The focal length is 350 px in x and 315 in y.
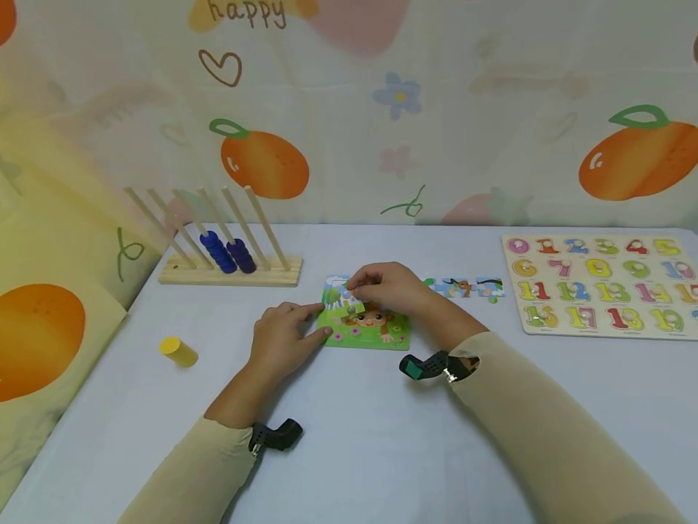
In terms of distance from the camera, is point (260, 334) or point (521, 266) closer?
point (260, 334)

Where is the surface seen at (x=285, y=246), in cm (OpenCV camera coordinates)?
(-12.9, -3.6, 71.5)

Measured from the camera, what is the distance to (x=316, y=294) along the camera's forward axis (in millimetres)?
606

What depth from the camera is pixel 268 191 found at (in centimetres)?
67.1

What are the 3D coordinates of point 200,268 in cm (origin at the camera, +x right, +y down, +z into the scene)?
(-27.7, 1.3, 66.0)

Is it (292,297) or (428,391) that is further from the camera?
(292,297)

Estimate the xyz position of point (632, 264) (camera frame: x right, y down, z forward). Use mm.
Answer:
(473, 5, 574)

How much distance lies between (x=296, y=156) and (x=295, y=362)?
1.209ft

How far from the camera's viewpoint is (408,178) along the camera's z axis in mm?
606

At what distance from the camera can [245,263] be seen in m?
0.636

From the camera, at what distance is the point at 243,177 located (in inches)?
25.47

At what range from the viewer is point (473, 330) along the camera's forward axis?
425mm

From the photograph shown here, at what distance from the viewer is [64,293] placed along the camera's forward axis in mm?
495

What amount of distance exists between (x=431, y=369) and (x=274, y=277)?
0.323 metres

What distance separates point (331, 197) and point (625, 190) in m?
0.510

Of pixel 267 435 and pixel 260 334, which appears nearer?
pixel 267 435

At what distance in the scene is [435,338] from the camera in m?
0.448

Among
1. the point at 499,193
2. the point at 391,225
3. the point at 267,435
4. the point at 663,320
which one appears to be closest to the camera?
the point at 267,435

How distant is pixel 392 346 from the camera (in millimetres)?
527

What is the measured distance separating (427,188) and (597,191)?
11.59 inches

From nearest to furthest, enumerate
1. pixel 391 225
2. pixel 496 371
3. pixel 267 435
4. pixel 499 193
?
pixel 496 371 < pixel 267 435 < pixel 499 193 < pixel 391 225

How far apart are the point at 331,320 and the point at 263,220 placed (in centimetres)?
20.8

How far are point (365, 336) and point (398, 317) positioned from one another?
0.064 m
